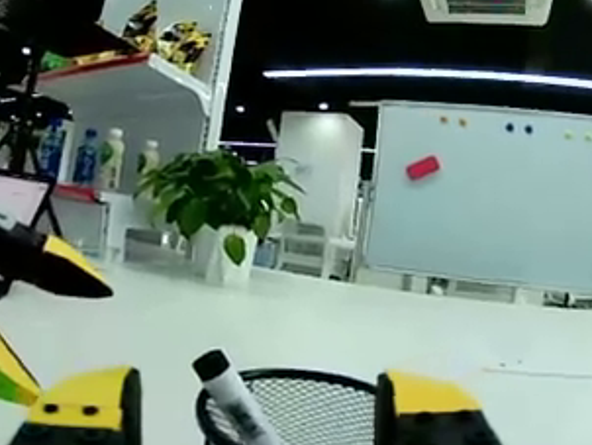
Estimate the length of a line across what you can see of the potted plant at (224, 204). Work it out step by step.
True size ≈ 25.8 cm
Edge pixels: (184, 235), (277, 165)
Apparent size = √((277 − 184)² + (235 − 165)²) = 116 px
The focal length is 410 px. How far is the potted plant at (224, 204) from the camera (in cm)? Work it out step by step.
Depth = focal length × true size / apparent size = 410 × 25.8 / 116 = 91.2 cm
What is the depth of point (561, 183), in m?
1.090
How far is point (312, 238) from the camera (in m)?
3.845
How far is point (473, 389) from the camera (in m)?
0.371
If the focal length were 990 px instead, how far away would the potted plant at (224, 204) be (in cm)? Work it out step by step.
Depth = focal length × true size / apparent size = 990 × 25.8 / 116 = 220.2 cm
